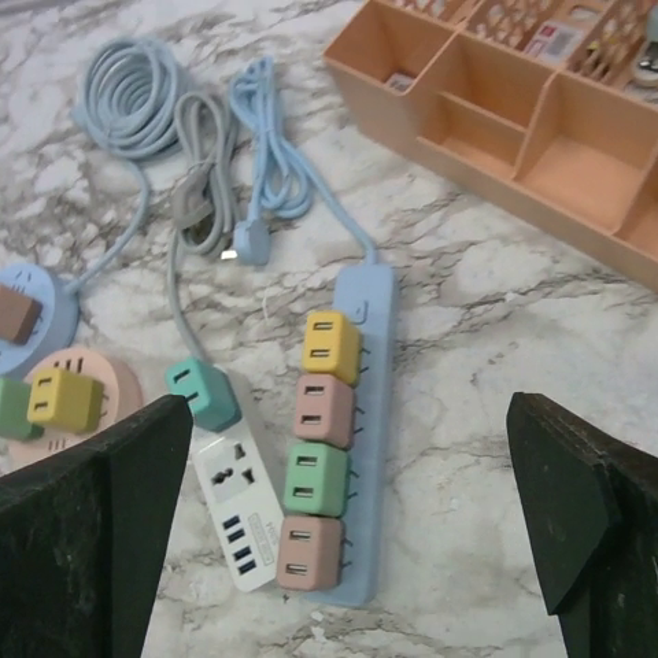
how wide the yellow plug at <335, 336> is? about 0.038 meters
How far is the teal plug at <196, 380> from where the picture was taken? about 0.385 meters
